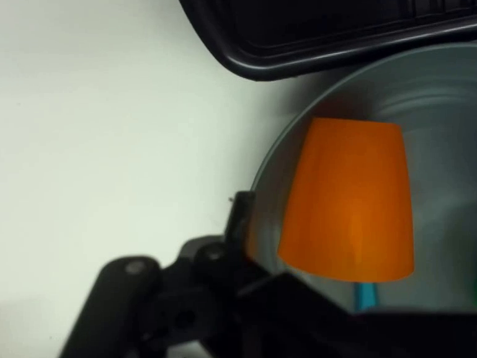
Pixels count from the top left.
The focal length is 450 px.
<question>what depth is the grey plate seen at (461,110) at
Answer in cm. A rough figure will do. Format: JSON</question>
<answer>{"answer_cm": 28}</answer>
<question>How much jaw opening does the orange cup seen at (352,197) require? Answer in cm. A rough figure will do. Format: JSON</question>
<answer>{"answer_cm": 7}</answer>
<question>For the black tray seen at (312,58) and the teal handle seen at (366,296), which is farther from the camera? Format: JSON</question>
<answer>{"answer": "teal handle"}</answer>
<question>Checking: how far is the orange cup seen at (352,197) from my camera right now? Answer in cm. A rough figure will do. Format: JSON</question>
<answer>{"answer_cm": 23}</answer>
